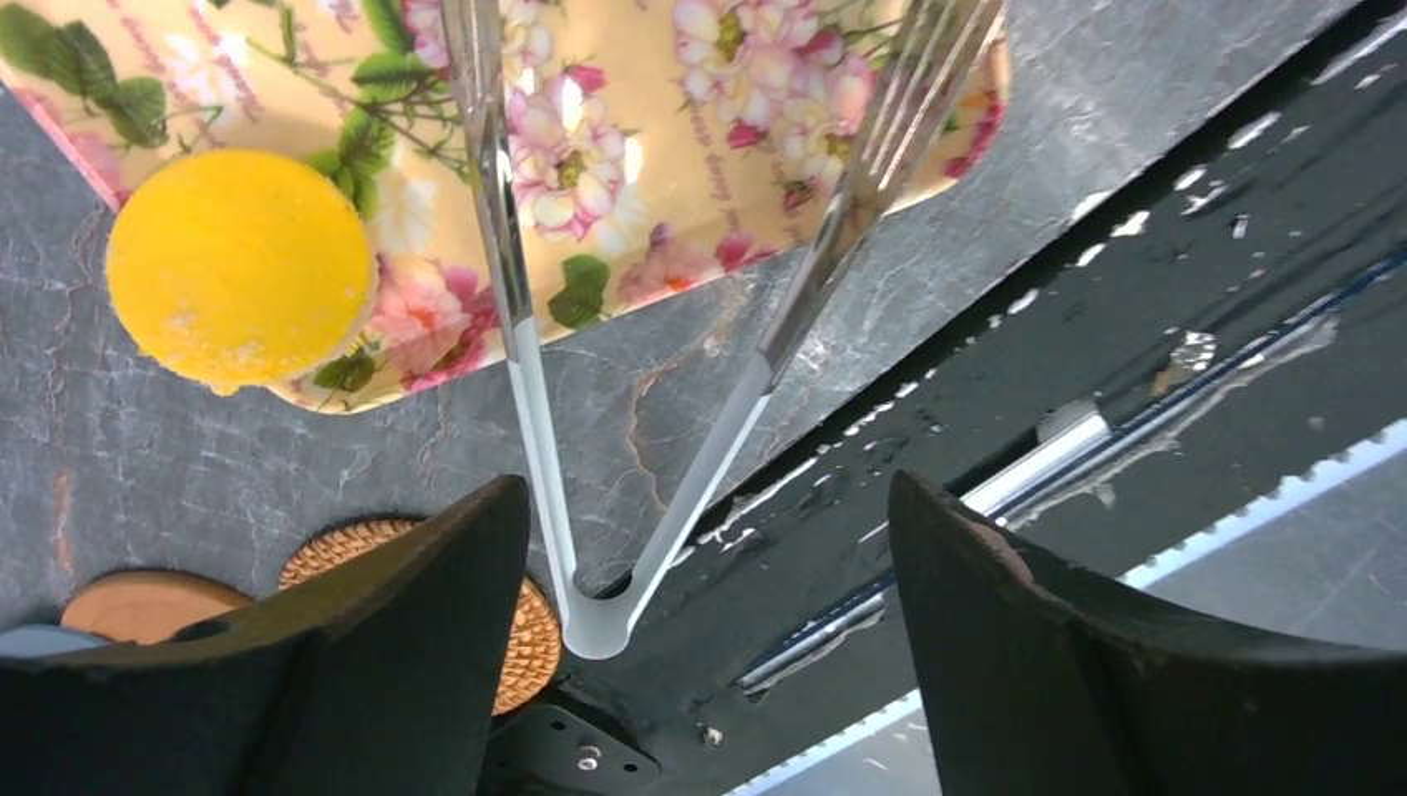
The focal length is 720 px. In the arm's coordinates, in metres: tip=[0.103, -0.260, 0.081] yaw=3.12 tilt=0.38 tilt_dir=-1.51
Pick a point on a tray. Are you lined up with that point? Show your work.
Tray: at (676, 165)
Spot straight below the gripper: (715, 343)
Error right in the image ≈ -0.010 m
Error up in the image ≈ 0.052 m
Image right, in the arm's axes = (cos(yaw), sin(yaw)) = (cos(3.12), sin(3.12)) = (-1.000, 0.022)
Image up, in the arm's axes = (-sin(yaw), cos(yaw)) = (-0.022, -1.000)
Move = error right × image right + error up × image up = -0.010 × (-1.000, 0.022) + 0.052 × (-0.022, -1.000) = (0.009, -0.052) m
New position = tip + move = (0.103, -0.260) + (0.009, -0.052) = (0.112, -0.312) m
Length of the move = √(0.009² + (-0.052)²) = 0.053 m
Lined up (within 0.02 m)? 0.053 ≥ 0.02, so no
